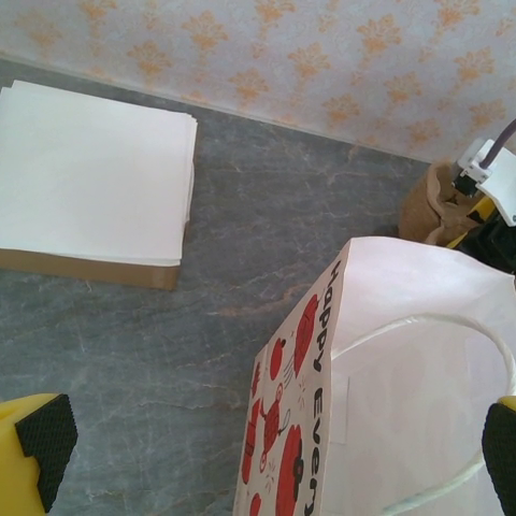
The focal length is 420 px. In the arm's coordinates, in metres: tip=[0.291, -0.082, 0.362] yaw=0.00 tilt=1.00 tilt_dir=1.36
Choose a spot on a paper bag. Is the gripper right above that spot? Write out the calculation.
Paper bag: at (419, 389)
Going straight down, the gripper lands at: (164, 475)
Offset right in the picture ~ 0.176 m
Offset up in the picture ~ 0.057 m
Picture right, in the arm's axes = (cos(yaw), sin(yaw)) = (cos(0.00), sin(0.00)) = (1.000, 0.000)
Picture up, in the arm's axes = (-sin(yaw), cos(yaw)) = (0.000, 1.000)
Move = offset right * picture right + offset up * picture up = 0.176 * (1.000, 0.000) + 0.057 * (0.000, 1.000) = (0.176, 0.057) m
Target = tip + move = (0.291, -0.082) + (0.176, 0.057) = (0.467, -0.025) m
Distance to move = sqrt(0.176**2 + 0.057**2) = 0.185 m
Lined up (within 0.02 m)? 0.185 >= 0.02, so no
